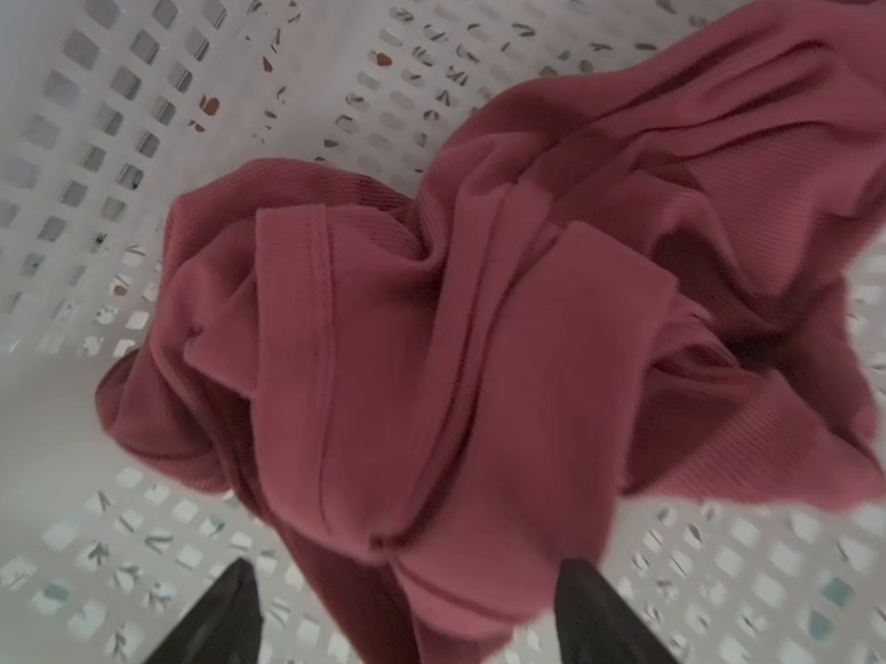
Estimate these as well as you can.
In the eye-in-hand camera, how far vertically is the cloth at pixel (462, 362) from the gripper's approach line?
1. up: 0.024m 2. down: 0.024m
1
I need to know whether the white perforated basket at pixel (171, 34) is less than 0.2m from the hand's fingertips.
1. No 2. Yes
2
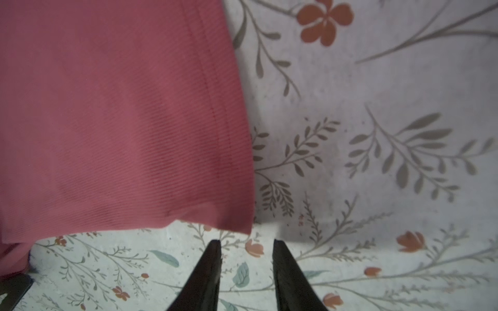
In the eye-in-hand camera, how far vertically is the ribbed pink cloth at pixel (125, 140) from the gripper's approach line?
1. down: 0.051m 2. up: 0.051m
2
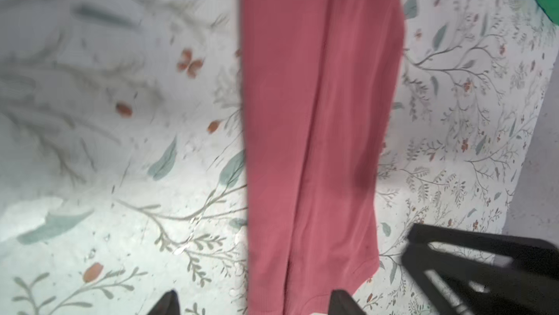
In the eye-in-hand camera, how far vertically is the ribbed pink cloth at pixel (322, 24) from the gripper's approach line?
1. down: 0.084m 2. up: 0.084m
2
